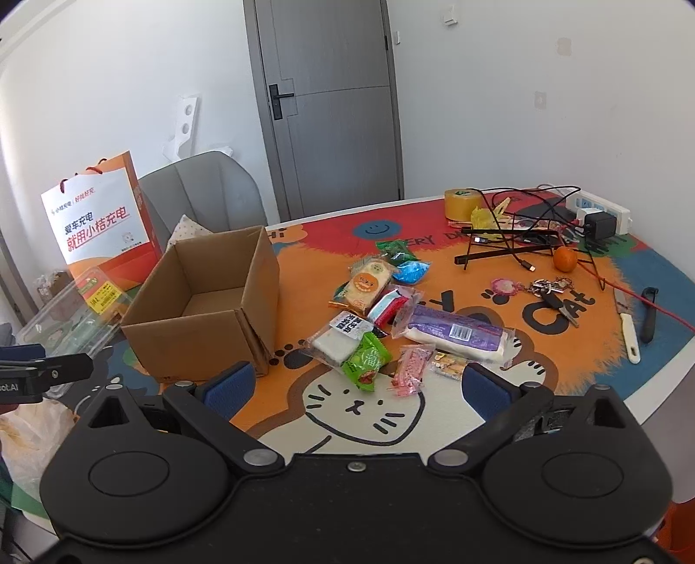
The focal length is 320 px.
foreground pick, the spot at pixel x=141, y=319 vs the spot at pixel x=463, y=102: The spot at pixel x=141, y=319.
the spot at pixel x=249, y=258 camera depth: 479 mm.
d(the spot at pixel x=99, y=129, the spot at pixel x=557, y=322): 2508 mm.
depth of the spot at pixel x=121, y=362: 384 mm.
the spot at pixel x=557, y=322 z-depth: 365 mm.
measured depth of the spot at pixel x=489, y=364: 327 mm.
